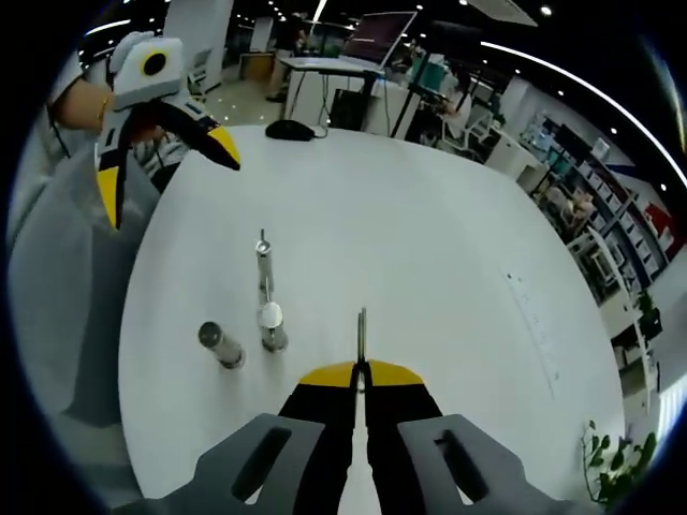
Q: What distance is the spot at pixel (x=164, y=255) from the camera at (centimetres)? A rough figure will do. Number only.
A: 20
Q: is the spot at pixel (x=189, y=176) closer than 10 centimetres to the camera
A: Nope.
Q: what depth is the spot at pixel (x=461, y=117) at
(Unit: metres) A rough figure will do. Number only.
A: 1.70
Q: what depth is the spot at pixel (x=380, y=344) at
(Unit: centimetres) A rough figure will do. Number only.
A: 22
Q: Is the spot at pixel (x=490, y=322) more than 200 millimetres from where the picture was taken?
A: Yep.
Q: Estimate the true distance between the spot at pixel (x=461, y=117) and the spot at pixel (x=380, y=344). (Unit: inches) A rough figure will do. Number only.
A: 91
